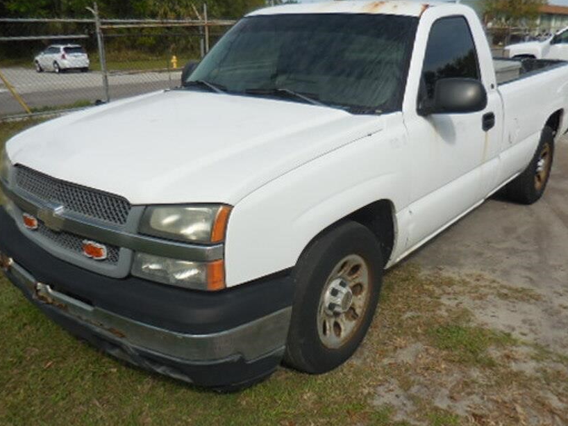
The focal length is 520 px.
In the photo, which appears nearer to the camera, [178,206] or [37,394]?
[178,206]

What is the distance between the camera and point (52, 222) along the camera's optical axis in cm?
232

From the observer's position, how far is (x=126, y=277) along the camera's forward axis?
2.14m

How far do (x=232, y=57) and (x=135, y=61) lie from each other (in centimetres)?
976

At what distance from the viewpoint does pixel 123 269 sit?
2.13 metres

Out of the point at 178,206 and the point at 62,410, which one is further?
the point at 62,410

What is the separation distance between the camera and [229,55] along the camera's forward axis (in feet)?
12.1

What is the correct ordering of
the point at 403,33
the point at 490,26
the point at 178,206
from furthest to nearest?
the point at 490,26 > the point at 403,33 > the point at 178,206

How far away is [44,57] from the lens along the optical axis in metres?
24.4

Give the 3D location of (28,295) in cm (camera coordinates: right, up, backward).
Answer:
(-124, -40, -255)

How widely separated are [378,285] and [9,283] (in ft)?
8.33

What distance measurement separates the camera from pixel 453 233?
15.8ft

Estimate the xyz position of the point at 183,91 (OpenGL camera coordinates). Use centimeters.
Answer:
(-68, 82, -351)

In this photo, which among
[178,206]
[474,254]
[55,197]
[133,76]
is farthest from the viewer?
[133,76]

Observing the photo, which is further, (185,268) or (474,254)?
(474,254)

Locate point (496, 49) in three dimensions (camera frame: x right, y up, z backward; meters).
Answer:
(9.08, 6.99, -22.26)

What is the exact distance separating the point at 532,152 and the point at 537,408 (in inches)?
117

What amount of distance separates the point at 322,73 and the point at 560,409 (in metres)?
2.16

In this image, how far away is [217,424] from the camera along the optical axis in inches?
96.2

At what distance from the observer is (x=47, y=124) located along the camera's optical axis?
3.03 m

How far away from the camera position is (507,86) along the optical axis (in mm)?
4150

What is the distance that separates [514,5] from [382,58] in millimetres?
48525

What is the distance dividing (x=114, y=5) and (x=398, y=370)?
52332mm
